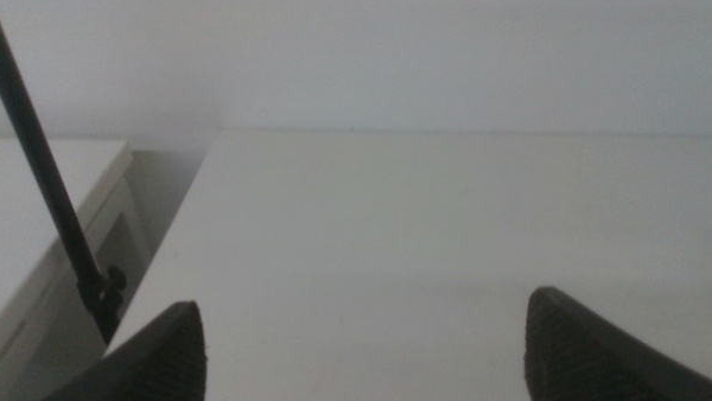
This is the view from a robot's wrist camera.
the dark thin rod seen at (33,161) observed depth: 44.5 cm
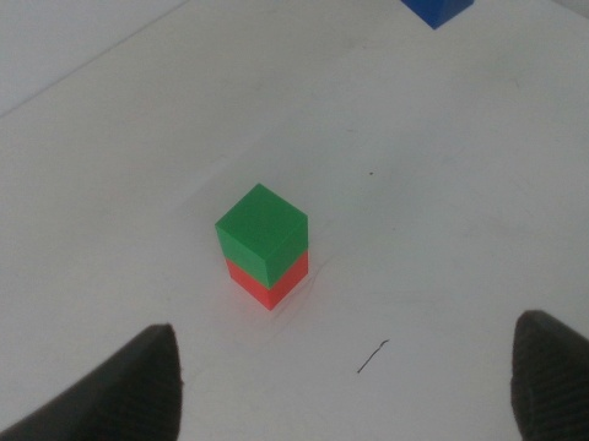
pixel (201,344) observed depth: 49.0 cm
